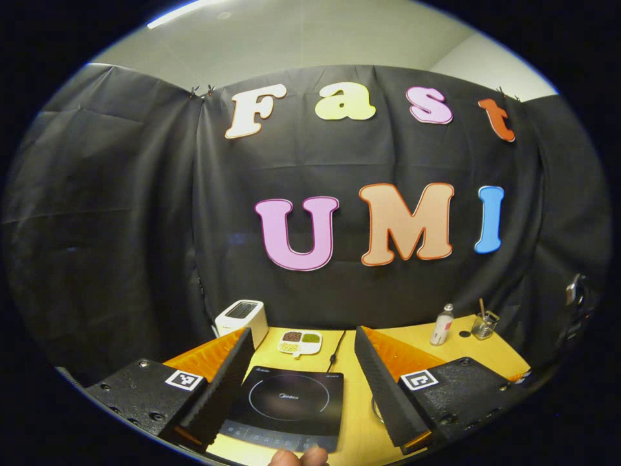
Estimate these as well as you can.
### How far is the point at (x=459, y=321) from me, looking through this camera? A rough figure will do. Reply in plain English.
I'd say 0.64 m.

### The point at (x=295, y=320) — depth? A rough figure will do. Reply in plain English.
About 0.78 m.

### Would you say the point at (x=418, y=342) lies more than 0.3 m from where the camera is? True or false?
True.

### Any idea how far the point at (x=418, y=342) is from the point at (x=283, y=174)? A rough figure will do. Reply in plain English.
roughly 0.87 m

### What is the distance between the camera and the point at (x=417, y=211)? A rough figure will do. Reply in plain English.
Its depth is about 0.64 m.

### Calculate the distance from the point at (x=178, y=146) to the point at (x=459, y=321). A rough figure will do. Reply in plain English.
Roughly 1.53 m in a straight line.

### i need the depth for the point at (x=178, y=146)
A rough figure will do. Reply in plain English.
Close to 0.73 m.

